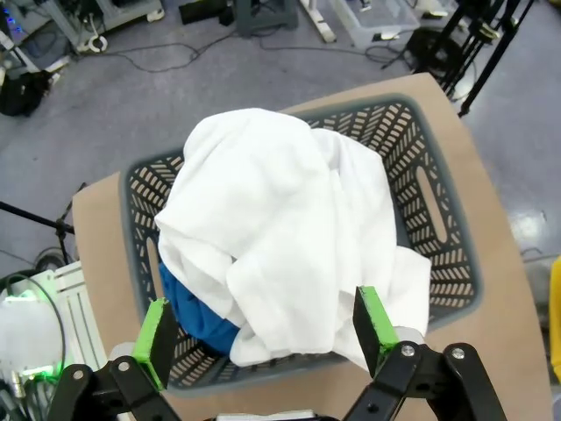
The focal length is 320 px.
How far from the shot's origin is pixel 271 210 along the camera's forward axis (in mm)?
224

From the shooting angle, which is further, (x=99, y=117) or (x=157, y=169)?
(x=99, y=117)

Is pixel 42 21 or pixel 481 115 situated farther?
pixel 42 21

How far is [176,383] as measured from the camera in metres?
0.25

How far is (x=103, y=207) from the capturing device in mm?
403

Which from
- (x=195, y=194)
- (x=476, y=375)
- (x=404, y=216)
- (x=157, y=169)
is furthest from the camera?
(x=404, y=216)

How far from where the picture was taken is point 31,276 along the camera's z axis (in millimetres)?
508

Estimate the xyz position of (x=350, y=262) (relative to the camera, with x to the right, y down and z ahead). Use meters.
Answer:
(0.049, 0.031, 0.222)

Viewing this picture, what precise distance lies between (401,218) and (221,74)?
4.498 feet

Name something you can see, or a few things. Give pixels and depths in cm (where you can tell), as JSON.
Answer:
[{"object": "blue garment", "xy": [197, 317], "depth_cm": 25.4}, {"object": "white shirt", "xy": [272, 219], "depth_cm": 22.2}, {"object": "basket", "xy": [437, 219]}]

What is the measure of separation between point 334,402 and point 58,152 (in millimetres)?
1746

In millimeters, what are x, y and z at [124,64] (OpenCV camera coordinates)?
(-886, -875, 1504)

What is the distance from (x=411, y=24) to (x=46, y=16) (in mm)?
2513

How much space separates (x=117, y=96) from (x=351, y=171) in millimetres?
1623

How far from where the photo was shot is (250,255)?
21.3 centimetres

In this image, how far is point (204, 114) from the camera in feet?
4.61

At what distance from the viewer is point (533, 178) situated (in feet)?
4.26

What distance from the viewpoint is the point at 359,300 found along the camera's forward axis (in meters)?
0.13
